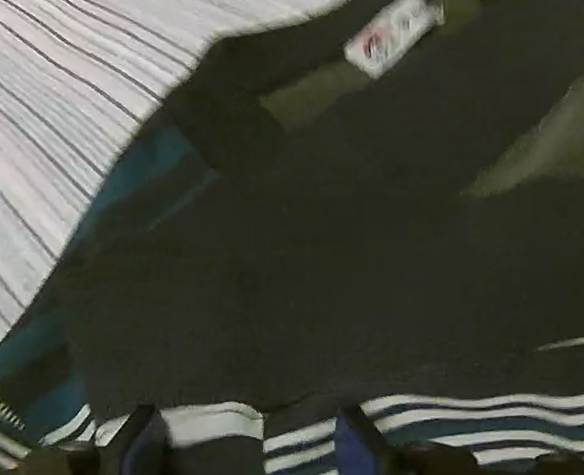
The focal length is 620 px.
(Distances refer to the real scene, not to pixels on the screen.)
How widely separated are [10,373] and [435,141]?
16.1cm

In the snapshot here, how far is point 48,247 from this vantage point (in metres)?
0.205

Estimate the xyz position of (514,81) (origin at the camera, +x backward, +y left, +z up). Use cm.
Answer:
(-21.6, -8.4, 5.9)

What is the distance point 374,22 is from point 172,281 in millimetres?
134

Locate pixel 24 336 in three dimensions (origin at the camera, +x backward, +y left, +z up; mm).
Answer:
(-187, 88, -32)

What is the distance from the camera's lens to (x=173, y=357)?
0.567ft

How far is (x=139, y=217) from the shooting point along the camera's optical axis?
207 millimetres

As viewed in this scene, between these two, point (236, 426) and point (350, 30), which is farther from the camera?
point (350, 30)

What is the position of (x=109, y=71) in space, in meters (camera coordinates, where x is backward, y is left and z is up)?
(-0.245, 0.076, 0.071)

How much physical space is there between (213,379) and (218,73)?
0.408ft

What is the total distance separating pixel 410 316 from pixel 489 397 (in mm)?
34

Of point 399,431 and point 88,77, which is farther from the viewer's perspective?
point 88,77

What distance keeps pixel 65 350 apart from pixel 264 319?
0.206 feet

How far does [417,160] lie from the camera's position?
204 millimetres

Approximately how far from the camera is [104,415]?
16.6 centimetres

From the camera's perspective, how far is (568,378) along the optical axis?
15.6cm

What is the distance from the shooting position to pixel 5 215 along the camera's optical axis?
8.46 inches

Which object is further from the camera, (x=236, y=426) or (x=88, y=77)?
(x=88, y=77)

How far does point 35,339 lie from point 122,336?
0.032 m

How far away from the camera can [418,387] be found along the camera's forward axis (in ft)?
0.525

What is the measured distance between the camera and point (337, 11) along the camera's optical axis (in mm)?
246
